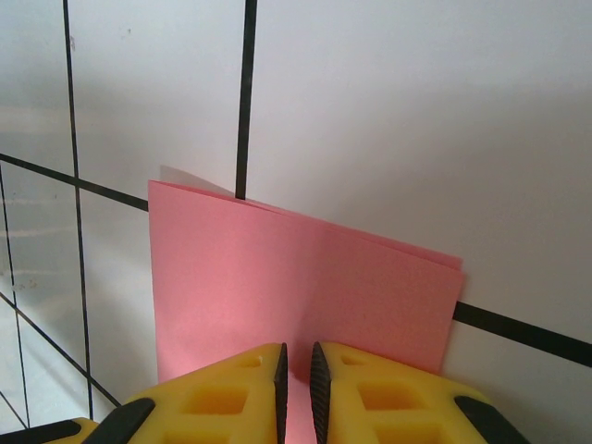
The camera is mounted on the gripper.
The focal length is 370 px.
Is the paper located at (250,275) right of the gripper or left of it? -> Left!
